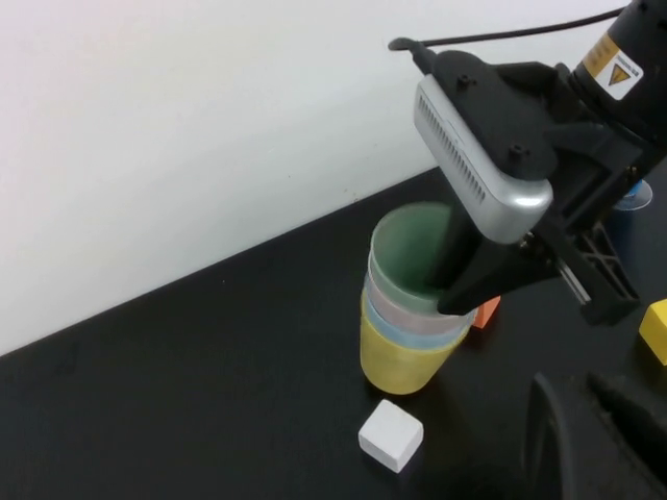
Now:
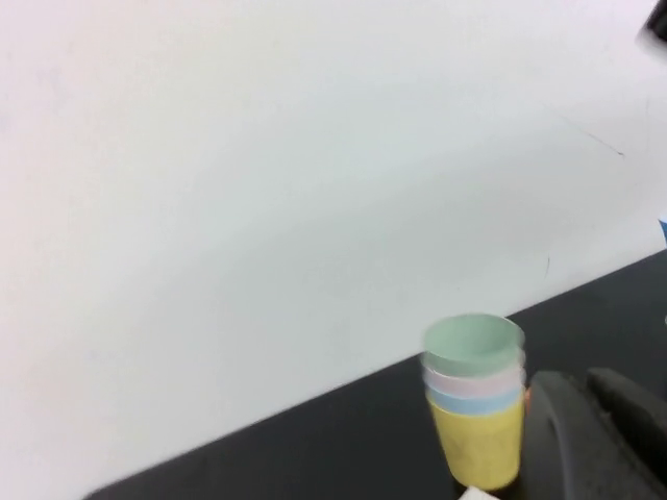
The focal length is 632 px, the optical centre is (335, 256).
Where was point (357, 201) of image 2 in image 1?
[262, 43]
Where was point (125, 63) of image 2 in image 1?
out of view
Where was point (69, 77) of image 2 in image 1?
out of view
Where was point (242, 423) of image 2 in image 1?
[123, 300]
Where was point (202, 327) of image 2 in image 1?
[63, 201]
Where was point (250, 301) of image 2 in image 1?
[124, 169]
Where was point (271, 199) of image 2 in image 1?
[144, 39]
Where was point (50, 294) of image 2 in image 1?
out of view
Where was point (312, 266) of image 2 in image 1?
[203, 125]
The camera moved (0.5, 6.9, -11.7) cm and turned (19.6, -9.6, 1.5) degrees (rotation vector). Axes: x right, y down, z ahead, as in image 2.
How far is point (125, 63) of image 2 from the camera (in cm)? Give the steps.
Match in image 1: out of view, so can't triangulate
Estimated depth ≈ 53.5 cm
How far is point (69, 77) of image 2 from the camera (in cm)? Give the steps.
Match in image 1: out of view, so can't triangulate
Estimated depth ≈ 52.4 cm
